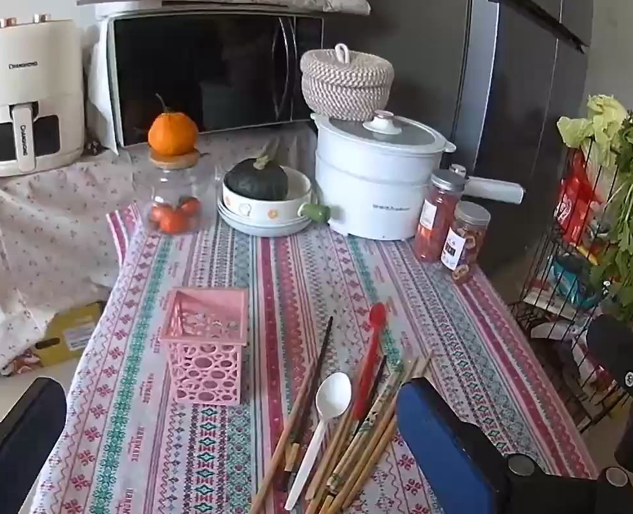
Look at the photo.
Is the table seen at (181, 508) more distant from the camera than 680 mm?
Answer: no
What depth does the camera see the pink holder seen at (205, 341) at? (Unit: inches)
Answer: around 13.1 in
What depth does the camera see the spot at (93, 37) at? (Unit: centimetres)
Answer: around 59.6 cm
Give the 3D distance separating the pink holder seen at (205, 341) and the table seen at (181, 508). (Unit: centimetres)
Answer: around 15.6 cm
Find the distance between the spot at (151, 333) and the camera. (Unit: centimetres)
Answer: around 45.2 cm
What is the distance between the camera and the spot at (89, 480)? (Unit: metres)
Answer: around 0.277 m
